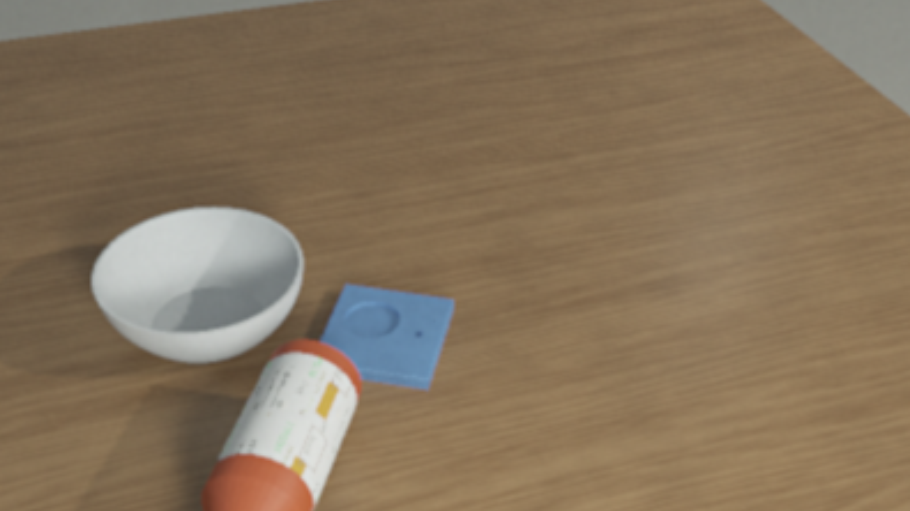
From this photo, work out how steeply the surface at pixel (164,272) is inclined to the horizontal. Around 51 deg.
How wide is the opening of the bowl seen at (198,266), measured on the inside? Around 0.155 metres.
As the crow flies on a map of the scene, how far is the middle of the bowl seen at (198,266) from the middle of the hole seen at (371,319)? Around 0.132 metres.
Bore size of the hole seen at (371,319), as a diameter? Around 0.045 metres.
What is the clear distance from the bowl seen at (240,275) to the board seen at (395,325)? Around 0.033 metres.
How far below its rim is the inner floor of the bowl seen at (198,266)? Around 0.057 metres.
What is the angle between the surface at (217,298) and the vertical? Around 89 deg.
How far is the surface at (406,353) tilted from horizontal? Around 0 deg.
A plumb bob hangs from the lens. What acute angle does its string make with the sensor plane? Around 37 deg.
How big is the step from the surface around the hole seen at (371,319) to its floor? Around 0.005 metres.
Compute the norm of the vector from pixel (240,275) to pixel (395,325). Around 0.143 metres.
